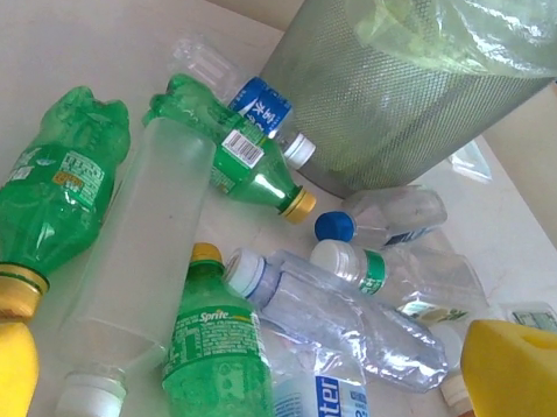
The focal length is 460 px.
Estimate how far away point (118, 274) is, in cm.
24.7
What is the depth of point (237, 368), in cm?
24.3
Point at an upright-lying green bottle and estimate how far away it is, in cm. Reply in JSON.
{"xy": [252, 172], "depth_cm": 36.4}
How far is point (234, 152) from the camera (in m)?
0.360
